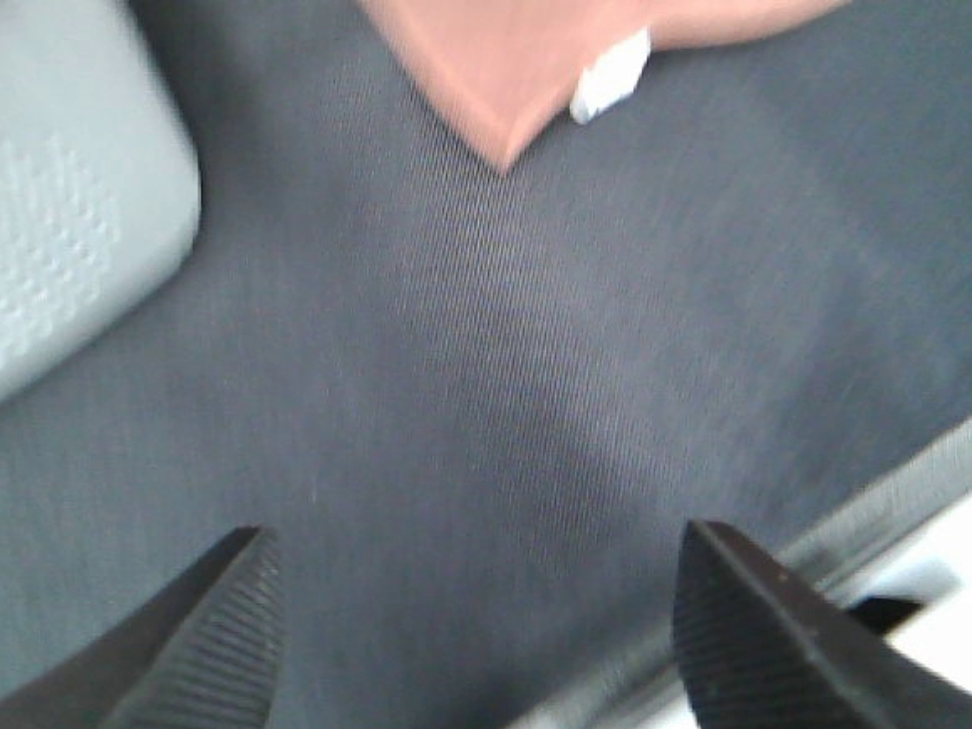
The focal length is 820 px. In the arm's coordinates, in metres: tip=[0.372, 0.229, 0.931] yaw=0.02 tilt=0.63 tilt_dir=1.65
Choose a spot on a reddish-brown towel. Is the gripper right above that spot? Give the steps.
Reddish-brown towel: at (500, 66)
Going straight down, the gripper lands at: (484, 585)
Error right in the picture ~ 0.007 m
Error up in the picture ~ 0.226 m
Picture right, in the arm's axes = (cos(yaw), sin(yaw)) = (cos(0.02), sin(0.02)) = (1.000, 0.020)
Picture up, in the arm's axes = (-sin(yaw), cos(yaw)) = (-0.020, 1.000)
Move = error right * picture right + error up * picture up = 0.007 * (1.000, 0.020) + 0.226 * (-0.020, 1.000) = (0.002, 0.226) m
New position = tip + move = (0.372, 0.229) + (0.002, 0.226) = (0.374, 0.455) m
Length of the move = sqrt(0.002**2 + 0.226**2) = 0.226 m
Lined up (within 0.02 m)? 0.226 >= 0.02, so no
